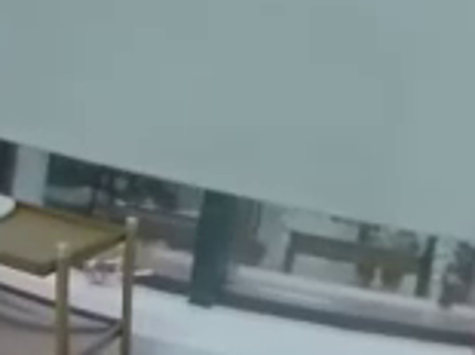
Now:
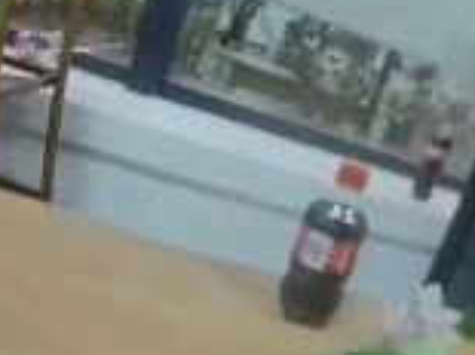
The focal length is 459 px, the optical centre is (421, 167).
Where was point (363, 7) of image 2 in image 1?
[394, 206]
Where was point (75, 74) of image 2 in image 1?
[140, 299]
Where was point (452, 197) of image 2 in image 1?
out of view
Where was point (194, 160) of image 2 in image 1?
out of view
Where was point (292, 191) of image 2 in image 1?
out of view
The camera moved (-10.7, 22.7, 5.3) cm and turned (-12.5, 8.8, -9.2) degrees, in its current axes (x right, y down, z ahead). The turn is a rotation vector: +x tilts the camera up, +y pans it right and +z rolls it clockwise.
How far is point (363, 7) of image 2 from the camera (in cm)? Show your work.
In image 1: (394, 206)
Lens distortion: too large to triangulate
Depth by eye ~ 119.9 cm
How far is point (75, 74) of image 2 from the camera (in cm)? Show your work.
In image 1: (140, 299)
Lens distortion: too large to triangulate
Depth by eye ~ 106.4 cm
